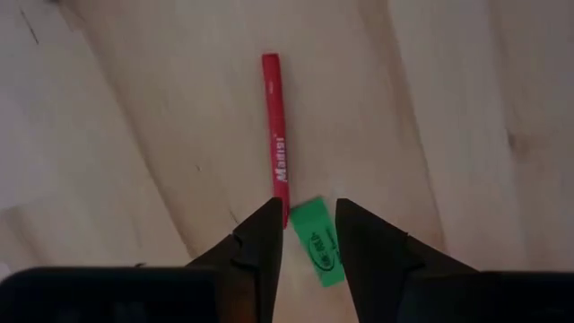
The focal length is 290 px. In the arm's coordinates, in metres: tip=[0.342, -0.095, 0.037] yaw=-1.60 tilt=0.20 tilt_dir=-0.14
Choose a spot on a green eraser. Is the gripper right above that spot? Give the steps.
Green eraser: at (314, 241)
Where the gripper would land: (305, 185)
Offset right in the picture ≈ 0.005 m
Offset up in the picture ≈ -0.032 m
Picture right, in the arm's axes = (cos(yaw), sin(yaw)) = (cos(-1.60), sin(-1.60)) = (-0.029, -1.000)
Picture up, in the arm's axes = (-sin(yaw), cos(yaw)) = (1.000, -0.029)
Move = offset right × picture right + offset up × picture up = 0.005 × (-0.029, -1.000) + (-0.032) × (1.000, -0.029) = (-0.032, -0.004) m
Target = tip + move = (0.342, -0.095) + (-0.032, -0.004) = (0.310, -0.099) m
Length of the move = √((-0.032)² + (-0.004)²) = 0.032 m
Lined up (within 0.02 m)? 0.032 ≥ 0.02, so no
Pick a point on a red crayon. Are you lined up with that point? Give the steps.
Red crayon: at (275, 126)
Where the gripper would land: (305, 185)
Offset right in the picture ≈ -0.016 m
Offset up in the picture ≈ 0.032 m
Picture right, in the arm's axes = (cos(yaw), sin(yaw)) = (cos(-1.60), sin(-1.60)) = (-0.029, -1.000)
Picture up, in the arm's axes = (-sin(yaw), cos(yaw)) = (1.000, -0.029)
Move = offset right × picture right + offset up × picture up = -0.016 × (-0.029, -1.000) + 0.032 × (1.000, -0.029) = (0.032, 0.015) m
Target = tip + move = (0.342, -0.095) + (0.032, 0.015) = (0.374, -0.080) m
Length of the move = √(0.032² + 0.015²) = 0.035 m
Lined up (within 0.02 m)? 0.035 ≥ 0.02, so no
